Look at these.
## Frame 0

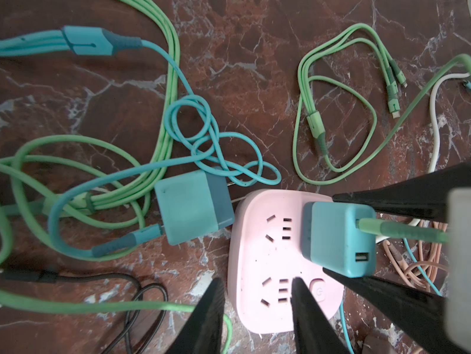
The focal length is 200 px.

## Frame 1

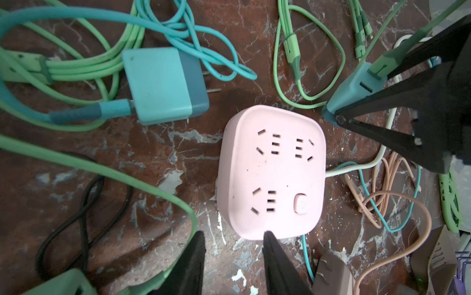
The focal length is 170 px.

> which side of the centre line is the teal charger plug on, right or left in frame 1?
Left.
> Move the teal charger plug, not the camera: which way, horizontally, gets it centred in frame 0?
Left.
